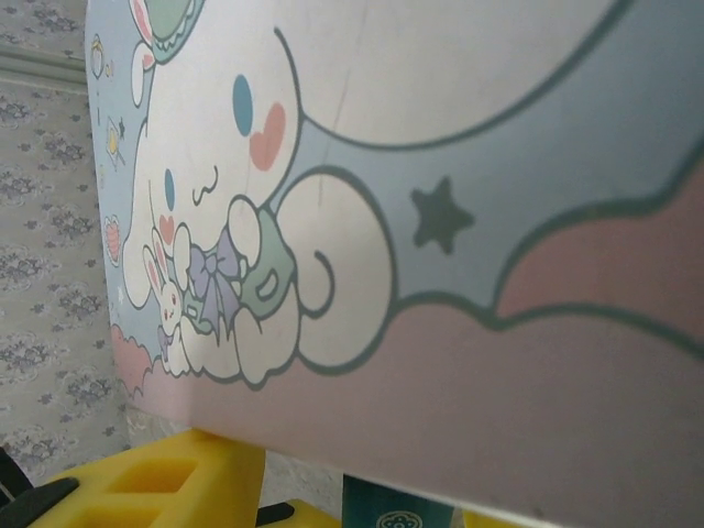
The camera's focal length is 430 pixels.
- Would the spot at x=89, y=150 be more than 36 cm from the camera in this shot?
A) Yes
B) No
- A)
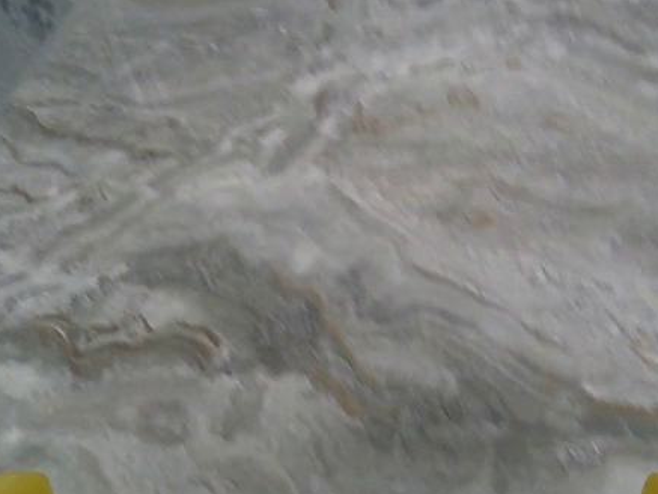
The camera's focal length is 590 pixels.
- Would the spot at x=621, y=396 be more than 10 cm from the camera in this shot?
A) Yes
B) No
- A)
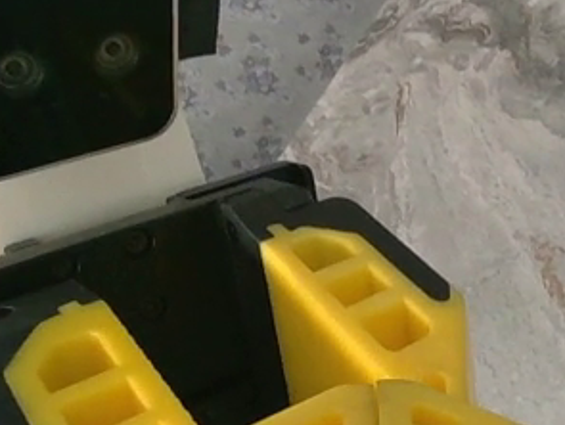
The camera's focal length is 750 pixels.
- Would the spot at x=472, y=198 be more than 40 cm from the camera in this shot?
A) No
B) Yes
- B)
